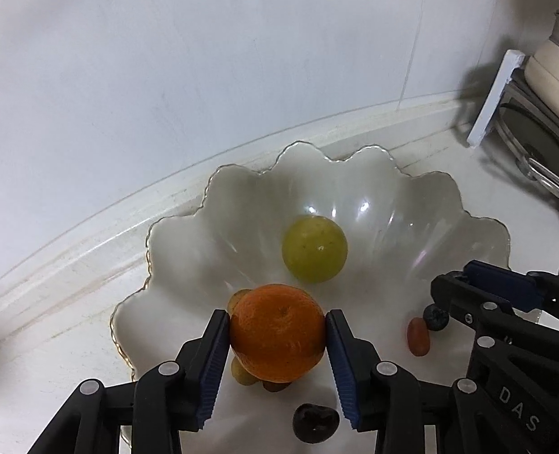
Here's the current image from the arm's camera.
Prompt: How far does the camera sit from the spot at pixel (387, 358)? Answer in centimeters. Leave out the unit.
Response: 17.4

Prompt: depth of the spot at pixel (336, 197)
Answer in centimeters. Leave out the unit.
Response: 21.6

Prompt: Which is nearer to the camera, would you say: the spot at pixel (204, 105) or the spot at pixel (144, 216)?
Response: spot at pixel (204, 105)

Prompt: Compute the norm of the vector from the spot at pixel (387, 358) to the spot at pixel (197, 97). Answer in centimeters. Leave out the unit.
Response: 22.7

